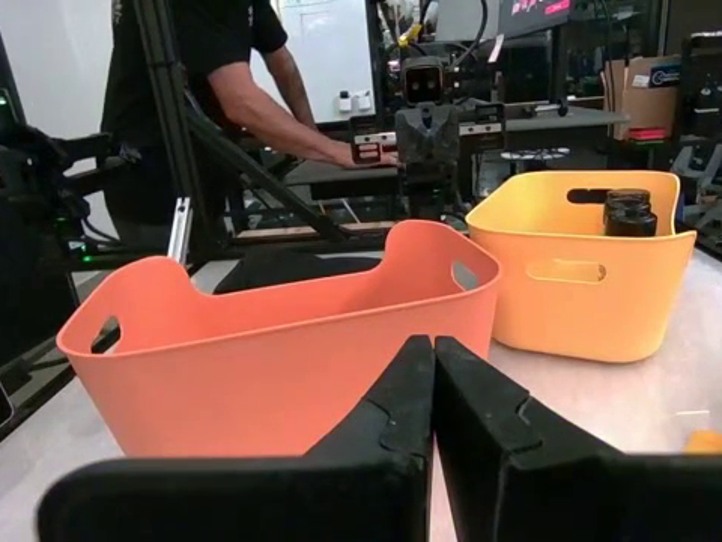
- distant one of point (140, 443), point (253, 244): Point (253, 244)
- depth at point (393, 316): 27.7 cm
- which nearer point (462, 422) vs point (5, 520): Point (462, 422)
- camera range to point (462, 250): 38.8 cm
